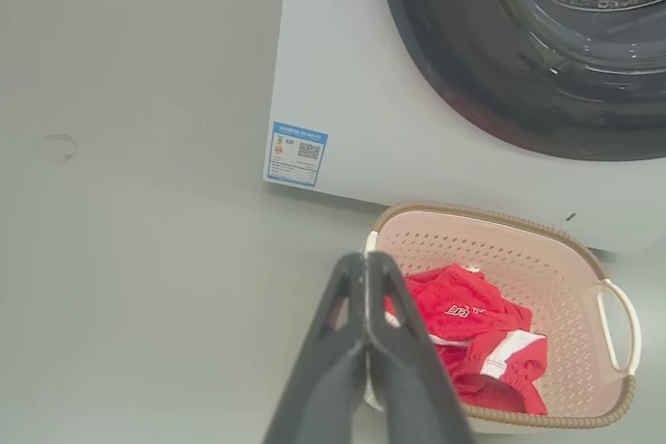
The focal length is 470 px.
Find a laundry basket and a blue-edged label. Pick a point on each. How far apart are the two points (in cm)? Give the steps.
Laundry basket: at (535, 262), depth ~ 63.8 cm
Blue-edged label: at (295, 155), depth ~ 62.6 cm
Difference across the image ~ 35.0 cm
Depth difference = 63.8 - 62.6 = 1.2 cm
Total distance = sqrt(difference across the image**2 + depth difference**2) = sqrt(35.0**2 + 1.2**2) = 35.0 cm
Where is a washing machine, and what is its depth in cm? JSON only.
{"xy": [578, 28], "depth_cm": 44.8}
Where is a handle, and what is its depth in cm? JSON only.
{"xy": [608, 286], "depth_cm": 56.6}
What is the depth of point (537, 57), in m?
0.452
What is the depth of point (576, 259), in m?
0.601
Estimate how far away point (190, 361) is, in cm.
53.5
